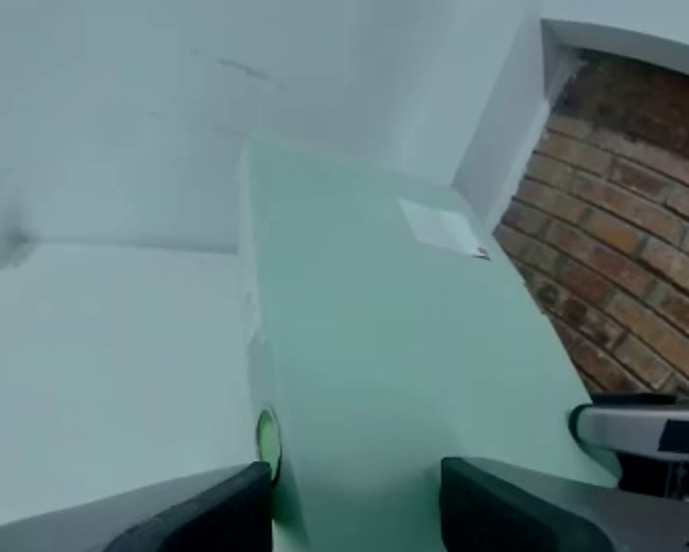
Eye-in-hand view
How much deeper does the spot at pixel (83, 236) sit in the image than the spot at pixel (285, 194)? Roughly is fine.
9in behind.

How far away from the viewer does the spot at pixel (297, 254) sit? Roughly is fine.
I'd say 5in.

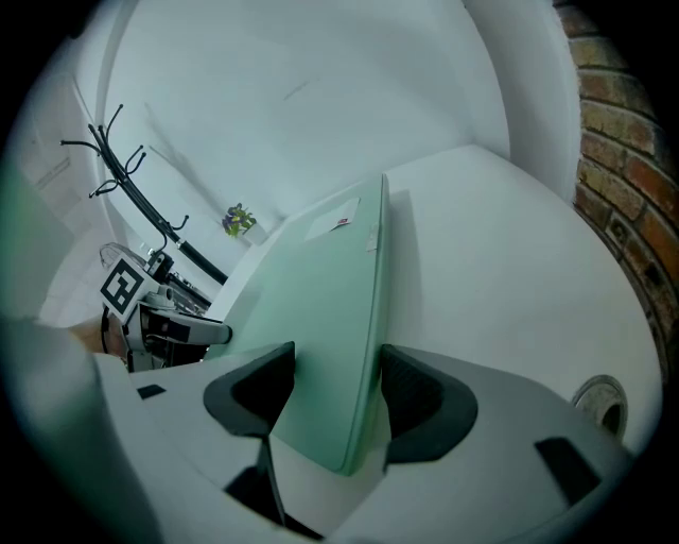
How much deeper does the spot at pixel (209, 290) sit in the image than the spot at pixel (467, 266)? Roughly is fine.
31in behind.

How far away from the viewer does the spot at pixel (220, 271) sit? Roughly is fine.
I'd say 25in.

